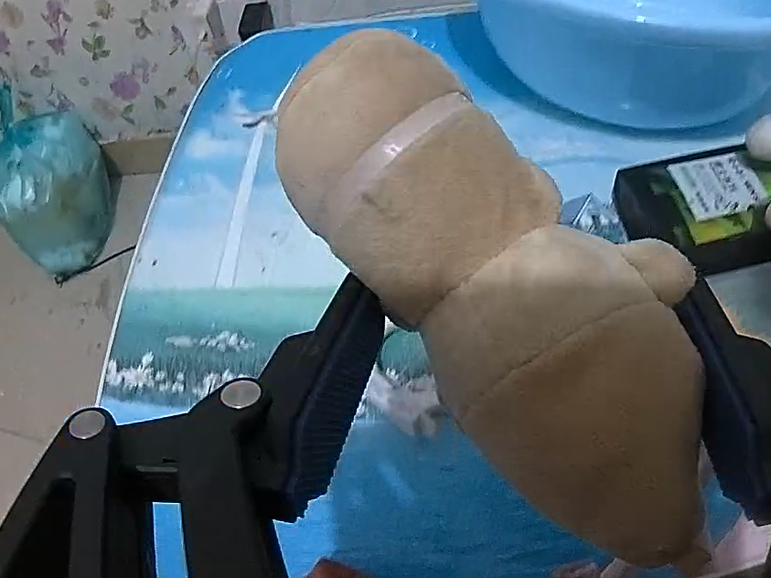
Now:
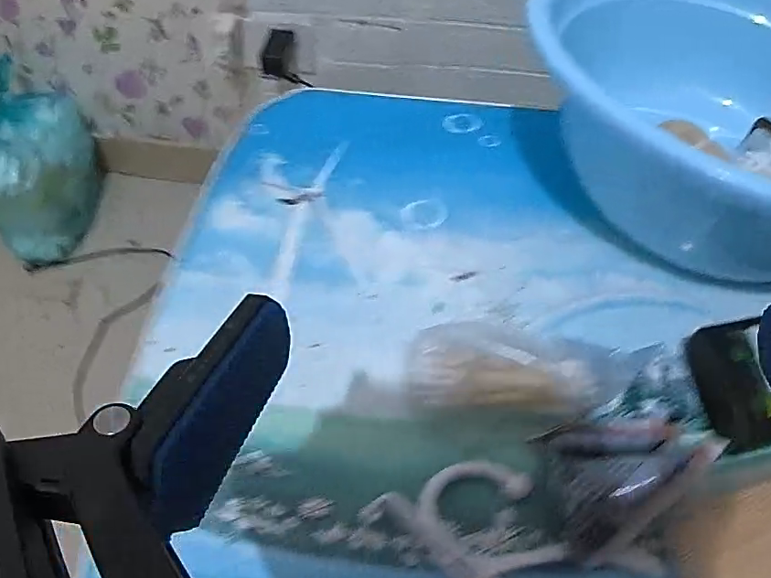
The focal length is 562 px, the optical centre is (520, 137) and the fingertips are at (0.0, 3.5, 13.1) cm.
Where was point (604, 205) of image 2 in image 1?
[529, 79]
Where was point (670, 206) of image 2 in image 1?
[589, 64]
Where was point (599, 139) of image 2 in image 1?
[499, 12]
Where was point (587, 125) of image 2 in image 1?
[491, 2]
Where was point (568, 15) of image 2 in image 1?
out of view
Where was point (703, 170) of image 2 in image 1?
[602, 14]
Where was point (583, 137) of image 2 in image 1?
[491, 17]
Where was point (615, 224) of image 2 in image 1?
[544, 96]
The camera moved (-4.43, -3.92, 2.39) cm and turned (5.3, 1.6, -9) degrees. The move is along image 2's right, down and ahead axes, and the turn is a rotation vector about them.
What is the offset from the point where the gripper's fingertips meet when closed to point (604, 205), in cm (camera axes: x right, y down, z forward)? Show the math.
Match in image 1: (529, 79)
Lens distortion: small
With the camera's turn undone = (529, 79) rotated by (-5.3, -1.6, 9) degrees = (518, 132)
Disparity in x = 518 - 604 = -86 px
Pixels from centre = 518 - 520 = -2 px
Depth = (focal length · move right - pixels from centre · move ahead) / disparity = (562 · (-4.43) - (-2) · 2.39) / (-86) = (-2489.66 - (-4.78)) / (-86) = -2484.88 / (-86) = 28.9 cm
Right of the camera = (x - centre x) · depth / focal length = (604 - 520) · 28.9 / 562 = 4.3 cm
Down from the camera = (y - centre y) · depth / focal length = (205 - 137) · 28.9 / 562 = 3.5 cm
Offset = (right, down, depth) - fingertips = (4.3, 3.5, 28.9) - (0.0, 3.5, 13.1) = (4.3, 0.0, 15.8) cm
Is that point where the fingertips would close? no
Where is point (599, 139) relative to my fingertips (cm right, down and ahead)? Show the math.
Match in image 1: (499, 12)
Lens distortion: small
With the camera's turn undone = (499, 12) rotated by (-5.3, -1.6, 9) degrees = (499, 62)
Disparity in x = 499 - 599 = -100 px
Pixels from centre = 499 - 520 = -21 px
Depth = (focal length · move right - pixels from centre · move ahead) / disparity = (562 · (-4.43) - (-21) · 2.39) / (-100) = (-2489.66 - (-50.19)) / (-100) = -2439.47 / (-100) = 24.4 cm
Right of the camera = (x - centre x) · depth / focal length = (599 - 520) · 24.4 / 562 = 3.4 cm
Down from the camera = (y - centre y) · depth / focal length = (139 - 137) · 24.4 / 562 = 0.1 cm
Offset = (right, down, depth) - fingertips = (3.4, 0.1, 24.4) - (0.0, 3.5, 13.1) = (3.4, -3.4, 11.3) cm
Is that point where the fingertips would close? no
